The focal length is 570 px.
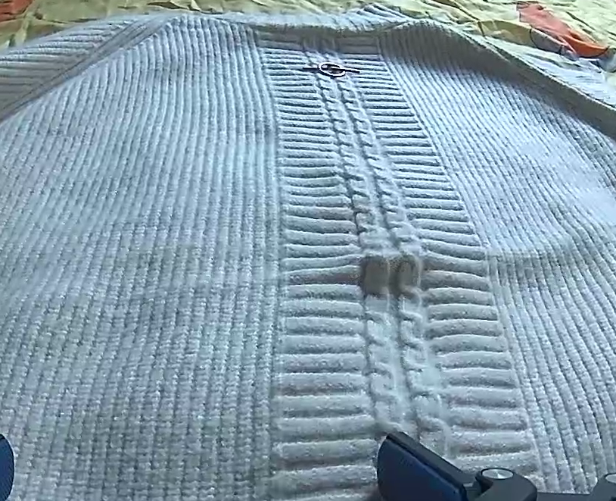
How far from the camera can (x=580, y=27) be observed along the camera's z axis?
0.582 meters

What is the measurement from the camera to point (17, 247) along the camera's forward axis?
0.222 metres

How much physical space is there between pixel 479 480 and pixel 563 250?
0.586ft

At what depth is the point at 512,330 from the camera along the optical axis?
0.700 ft

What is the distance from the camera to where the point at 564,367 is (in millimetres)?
200

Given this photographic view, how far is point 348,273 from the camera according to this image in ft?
0.734

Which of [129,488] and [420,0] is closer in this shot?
[129,488]

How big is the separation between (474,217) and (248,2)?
35.3cm

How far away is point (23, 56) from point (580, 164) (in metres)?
0.342

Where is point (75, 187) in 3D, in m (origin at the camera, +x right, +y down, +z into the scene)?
(-0.112, -0.032, 0.261)

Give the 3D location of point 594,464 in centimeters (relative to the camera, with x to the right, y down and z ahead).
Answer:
(10.2, 6.9, 16.9)

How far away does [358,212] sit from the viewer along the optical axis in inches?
10.06

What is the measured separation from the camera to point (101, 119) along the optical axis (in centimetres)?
30.2

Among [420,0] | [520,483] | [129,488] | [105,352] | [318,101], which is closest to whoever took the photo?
[520,483]

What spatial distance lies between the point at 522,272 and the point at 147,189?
175 mm

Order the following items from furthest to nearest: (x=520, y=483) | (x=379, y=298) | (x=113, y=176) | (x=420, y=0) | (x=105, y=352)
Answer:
(x=420, y=0) > (x=113, y=176) > (x=379, y=298) > (x=105, y=352) > (x=520, y=483)

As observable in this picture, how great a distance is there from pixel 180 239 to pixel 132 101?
0.136 metres

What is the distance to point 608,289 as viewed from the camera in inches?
9.05

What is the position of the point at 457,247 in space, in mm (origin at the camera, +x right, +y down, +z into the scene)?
(66, -2, 243)

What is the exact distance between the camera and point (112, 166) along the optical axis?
27.5 centimetres

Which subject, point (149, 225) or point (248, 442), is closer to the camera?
point (248, 442)

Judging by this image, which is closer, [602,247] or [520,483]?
[520,483]

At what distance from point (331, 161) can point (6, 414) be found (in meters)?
0.197
